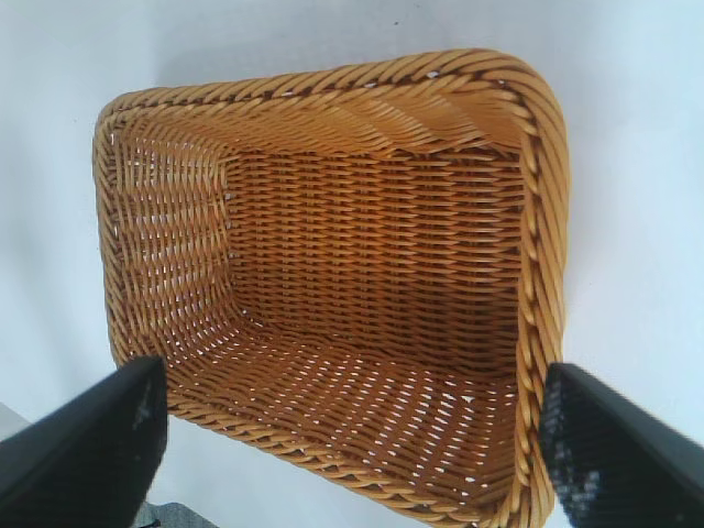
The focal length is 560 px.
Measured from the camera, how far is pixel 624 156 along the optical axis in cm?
25.5

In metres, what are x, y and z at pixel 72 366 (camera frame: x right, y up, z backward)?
(-0.302, -0.115, -0.596)

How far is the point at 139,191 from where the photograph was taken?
357 millimetres

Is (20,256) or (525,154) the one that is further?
(20,256)

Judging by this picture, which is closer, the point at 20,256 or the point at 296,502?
the point at 296,502

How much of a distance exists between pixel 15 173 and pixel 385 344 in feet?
1.56

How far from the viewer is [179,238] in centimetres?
38.1

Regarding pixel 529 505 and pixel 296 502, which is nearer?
pixel 529 505

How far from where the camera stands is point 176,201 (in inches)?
14.77

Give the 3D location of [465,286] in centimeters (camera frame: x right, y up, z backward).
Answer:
(5.9, -1.5, -30.0)

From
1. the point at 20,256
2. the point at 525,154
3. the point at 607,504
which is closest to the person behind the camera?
the point at 607,504

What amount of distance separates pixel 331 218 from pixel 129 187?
0.13m

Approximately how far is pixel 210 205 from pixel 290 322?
10.0cm

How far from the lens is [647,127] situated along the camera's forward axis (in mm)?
248

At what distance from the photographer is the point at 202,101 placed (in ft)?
0.93

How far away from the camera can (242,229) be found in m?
0.39

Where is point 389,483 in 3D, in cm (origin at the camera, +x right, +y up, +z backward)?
(1.5, -10.1, -25.1)

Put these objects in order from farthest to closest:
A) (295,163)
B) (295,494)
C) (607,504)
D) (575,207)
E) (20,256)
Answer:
(20,256) > (295,494) > (295,163) > (575,207) > (607,504)

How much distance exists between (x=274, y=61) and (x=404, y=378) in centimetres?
21.7

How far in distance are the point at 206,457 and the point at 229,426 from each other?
0.658 feet

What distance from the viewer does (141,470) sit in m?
0.11

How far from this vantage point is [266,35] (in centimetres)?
36.0

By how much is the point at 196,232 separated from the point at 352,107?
191 mm
